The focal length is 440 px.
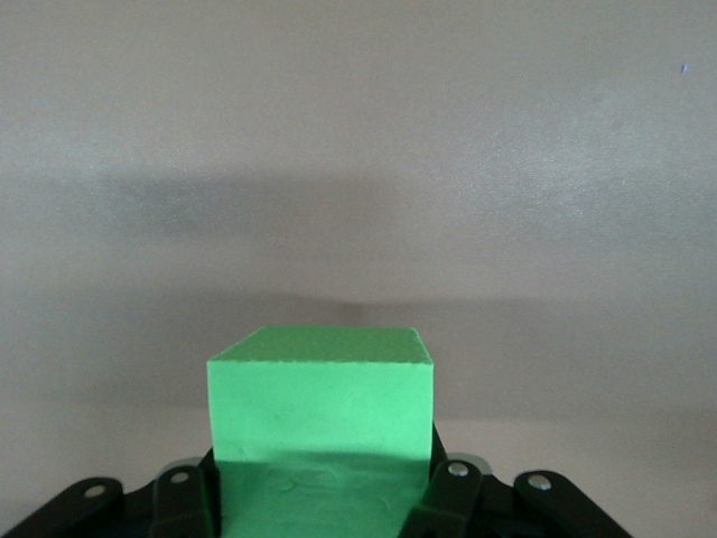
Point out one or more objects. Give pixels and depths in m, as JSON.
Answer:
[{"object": "green block", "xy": [320, 432], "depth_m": 0.112}]

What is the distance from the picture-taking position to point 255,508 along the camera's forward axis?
0.375ft

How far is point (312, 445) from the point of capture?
0.113 m

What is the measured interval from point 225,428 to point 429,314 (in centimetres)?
12.5

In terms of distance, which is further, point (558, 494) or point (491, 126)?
point (491, 126)

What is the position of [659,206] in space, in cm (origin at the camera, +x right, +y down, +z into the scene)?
(13.8, -3.0, 19.9)

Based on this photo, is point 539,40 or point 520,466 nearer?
point 539,40

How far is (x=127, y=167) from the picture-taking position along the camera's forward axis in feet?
0.697

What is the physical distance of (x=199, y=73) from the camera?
0.202 metres

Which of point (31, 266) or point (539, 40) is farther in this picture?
point (31, 266)

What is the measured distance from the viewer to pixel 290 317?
22.1 centimetres

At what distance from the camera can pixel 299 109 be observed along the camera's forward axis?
7.94 inches

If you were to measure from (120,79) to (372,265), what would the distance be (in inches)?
5.89

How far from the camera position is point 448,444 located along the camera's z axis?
228 millimetres

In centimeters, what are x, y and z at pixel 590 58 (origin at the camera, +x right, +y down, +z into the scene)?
(10.1, -9.4, 18.9)

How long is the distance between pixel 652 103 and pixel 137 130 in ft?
0.784

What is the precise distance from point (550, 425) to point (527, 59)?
178 mm

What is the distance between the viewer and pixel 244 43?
198mm
